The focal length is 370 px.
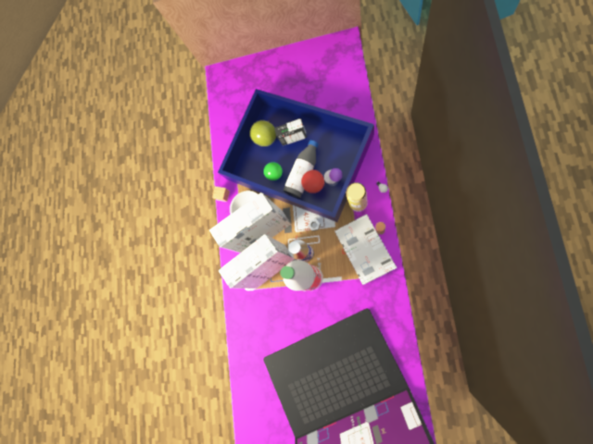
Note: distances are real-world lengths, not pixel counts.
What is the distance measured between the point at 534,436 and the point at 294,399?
0.62 meters

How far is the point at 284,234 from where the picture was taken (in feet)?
3.77

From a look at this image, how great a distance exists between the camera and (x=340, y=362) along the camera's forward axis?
1.03 meters

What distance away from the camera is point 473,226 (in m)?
1.15

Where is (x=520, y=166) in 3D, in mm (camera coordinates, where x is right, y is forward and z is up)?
(456, 750, 112)

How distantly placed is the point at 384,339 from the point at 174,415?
1420 mm

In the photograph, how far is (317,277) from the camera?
99.3cm

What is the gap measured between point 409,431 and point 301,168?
741 millimetres

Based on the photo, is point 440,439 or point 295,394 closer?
point 295,394

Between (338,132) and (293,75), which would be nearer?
(338,132)

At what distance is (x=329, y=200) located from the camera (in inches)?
44.74

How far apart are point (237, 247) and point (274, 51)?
2.347 feet

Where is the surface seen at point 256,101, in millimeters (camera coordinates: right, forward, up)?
(-130, 1192, 391)

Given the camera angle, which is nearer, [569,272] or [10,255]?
[569,272]

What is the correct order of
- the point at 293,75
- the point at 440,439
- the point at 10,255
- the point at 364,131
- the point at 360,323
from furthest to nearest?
the point at 10,255 → the point at 440,439 → the point at 293,75 → the point at 364,131 → the point at 360,323

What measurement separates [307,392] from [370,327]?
255 mm

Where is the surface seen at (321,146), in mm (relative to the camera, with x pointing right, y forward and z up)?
(81, 1174, 241)

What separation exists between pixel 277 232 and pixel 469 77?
2.227 ft

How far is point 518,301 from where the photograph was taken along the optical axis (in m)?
0.88

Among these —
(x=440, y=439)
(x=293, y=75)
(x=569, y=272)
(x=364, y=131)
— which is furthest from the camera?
(x=440, y=439)

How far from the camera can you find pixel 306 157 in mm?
1117

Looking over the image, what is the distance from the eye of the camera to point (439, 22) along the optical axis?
114.0cm

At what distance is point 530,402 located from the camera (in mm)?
917
